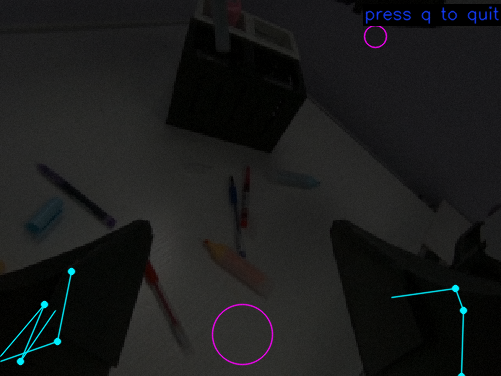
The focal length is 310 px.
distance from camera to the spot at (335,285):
43.2 cm
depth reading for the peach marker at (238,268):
37.6 cm
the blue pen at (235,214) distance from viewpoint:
43.3 cm
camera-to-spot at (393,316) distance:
8.8 cm
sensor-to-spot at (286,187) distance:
51.3 cm
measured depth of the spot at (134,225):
13.5 cm
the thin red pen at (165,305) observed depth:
32.3 cm
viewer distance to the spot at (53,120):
40.6 cm
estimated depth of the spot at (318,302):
40.4 cm
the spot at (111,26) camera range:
58.9 cm
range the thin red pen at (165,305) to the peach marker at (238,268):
9.6 cm
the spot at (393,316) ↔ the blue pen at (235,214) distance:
35.1 cm
